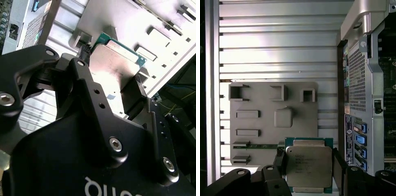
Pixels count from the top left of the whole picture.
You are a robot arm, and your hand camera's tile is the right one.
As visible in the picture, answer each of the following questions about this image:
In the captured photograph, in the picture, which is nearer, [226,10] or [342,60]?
[342,60]

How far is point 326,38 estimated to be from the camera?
403 millimetres

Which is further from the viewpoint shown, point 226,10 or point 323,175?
point 226,10

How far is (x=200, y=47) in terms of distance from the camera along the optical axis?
1236 millimetres

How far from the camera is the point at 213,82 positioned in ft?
1.36

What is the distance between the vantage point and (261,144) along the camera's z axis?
399 mm

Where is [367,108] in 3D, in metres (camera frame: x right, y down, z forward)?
(0.107, 0.016, 0.246)

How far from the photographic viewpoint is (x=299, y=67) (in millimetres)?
406

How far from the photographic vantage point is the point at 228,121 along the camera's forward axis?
409mm

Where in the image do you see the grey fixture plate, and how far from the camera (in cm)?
(256, 123), 40.0 cm

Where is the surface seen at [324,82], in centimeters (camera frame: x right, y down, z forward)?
(6.6, -3.8, 40.3)

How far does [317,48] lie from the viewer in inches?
15.89

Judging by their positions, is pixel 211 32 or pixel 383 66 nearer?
pixel 383 66

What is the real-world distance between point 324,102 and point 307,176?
0.891 feet

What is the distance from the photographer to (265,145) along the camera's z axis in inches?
15.52

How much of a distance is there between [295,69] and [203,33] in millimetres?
1178

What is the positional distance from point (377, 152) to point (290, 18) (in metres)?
0.36

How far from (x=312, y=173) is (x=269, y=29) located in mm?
368
